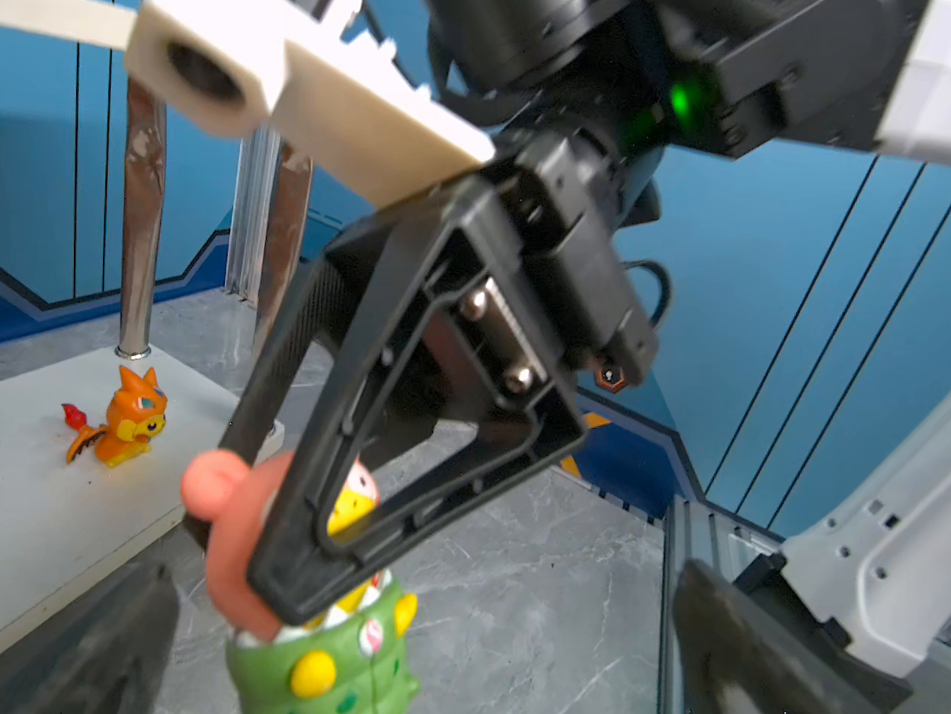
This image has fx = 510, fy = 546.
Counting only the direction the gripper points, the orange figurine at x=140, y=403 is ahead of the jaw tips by 227 mm.
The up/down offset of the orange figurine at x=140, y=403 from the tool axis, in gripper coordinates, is 133 mm down.
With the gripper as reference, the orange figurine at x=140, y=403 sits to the left.
